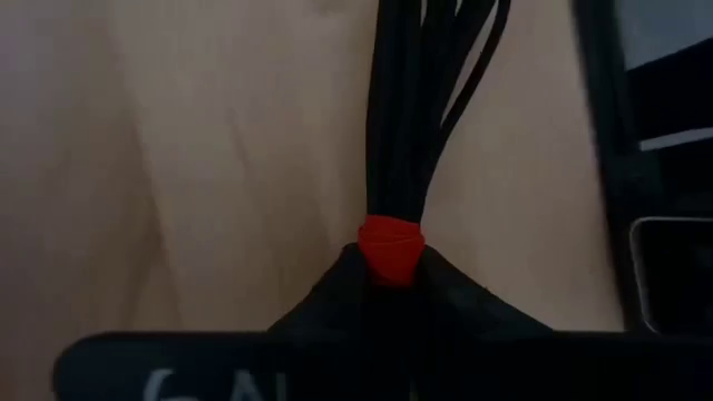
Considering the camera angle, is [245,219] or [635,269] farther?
[635,269]

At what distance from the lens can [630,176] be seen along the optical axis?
131 mm

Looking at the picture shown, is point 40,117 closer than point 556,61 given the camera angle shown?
Yes

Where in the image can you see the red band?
[389, 247]

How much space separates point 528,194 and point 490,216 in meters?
0.017

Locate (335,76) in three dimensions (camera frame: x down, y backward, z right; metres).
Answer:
(-0.040, -0.112, -0.007)

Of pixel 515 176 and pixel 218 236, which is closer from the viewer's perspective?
pixel 218 236

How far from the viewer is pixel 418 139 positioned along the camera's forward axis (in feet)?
0.341

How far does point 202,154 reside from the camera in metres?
0.103

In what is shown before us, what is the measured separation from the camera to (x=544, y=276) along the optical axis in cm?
12.8

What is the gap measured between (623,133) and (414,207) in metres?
0.093

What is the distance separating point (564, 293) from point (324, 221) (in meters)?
0.091

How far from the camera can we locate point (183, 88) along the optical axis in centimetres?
10.2

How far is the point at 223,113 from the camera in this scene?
4.12 inches

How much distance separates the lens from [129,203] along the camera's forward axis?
99 millimetres

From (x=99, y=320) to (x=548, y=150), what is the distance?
0.496 feet

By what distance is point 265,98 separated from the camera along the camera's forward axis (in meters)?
0.107

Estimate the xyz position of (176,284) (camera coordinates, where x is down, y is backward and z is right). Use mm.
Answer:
(23, -102, -52)
